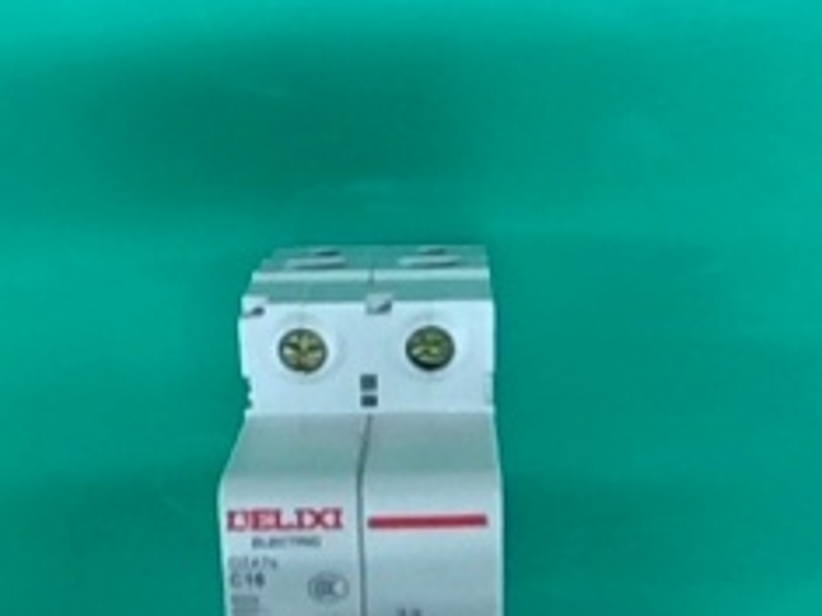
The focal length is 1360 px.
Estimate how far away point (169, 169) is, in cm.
22.6
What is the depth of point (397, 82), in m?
0.22
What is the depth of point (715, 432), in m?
0.24
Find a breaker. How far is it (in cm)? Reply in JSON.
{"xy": [365, 537], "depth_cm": 17.2}
